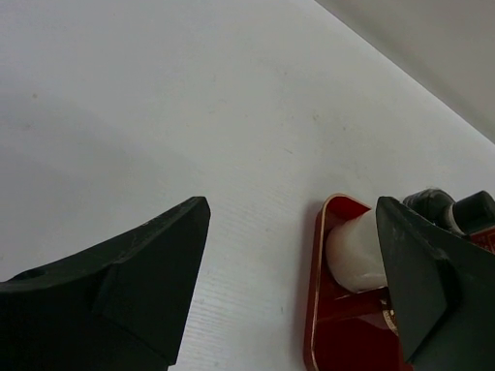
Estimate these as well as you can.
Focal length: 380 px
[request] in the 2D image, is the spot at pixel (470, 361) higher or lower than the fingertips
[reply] lower
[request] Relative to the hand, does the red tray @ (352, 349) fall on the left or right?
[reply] right
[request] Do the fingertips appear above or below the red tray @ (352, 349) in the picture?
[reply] above
